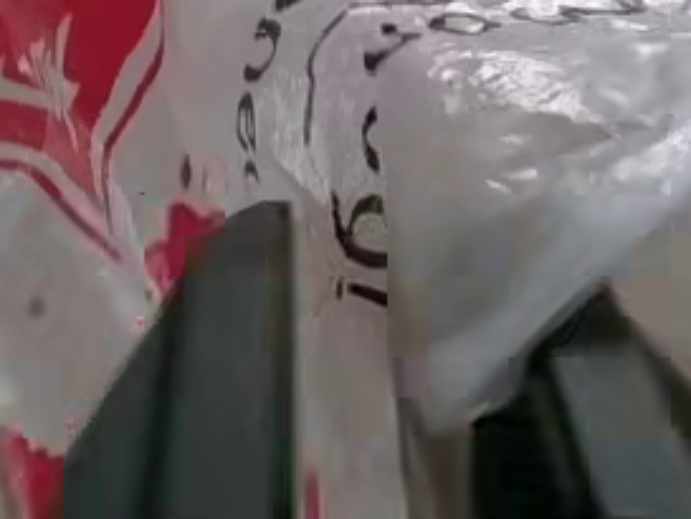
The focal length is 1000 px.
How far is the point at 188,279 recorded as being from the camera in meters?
0.075

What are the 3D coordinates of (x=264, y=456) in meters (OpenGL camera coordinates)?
(-0.005, -0.012, -0.064)

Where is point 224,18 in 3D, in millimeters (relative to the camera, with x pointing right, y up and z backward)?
(-16, 32, -132)

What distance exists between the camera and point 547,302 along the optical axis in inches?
2.68

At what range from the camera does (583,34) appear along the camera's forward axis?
0.287ft

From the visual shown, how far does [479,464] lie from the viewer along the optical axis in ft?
0.235

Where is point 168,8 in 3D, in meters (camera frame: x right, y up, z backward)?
(-0.027, 0.038, -0.146)

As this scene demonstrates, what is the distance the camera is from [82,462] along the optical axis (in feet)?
0.219

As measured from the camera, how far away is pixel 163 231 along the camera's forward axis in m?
0.140

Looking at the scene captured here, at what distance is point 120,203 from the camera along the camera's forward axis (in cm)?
15.2

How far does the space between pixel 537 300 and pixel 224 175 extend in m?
0.062

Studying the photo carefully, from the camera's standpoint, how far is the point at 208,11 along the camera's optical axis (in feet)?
0.448

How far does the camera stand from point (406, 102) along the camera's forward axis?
0.084 metres
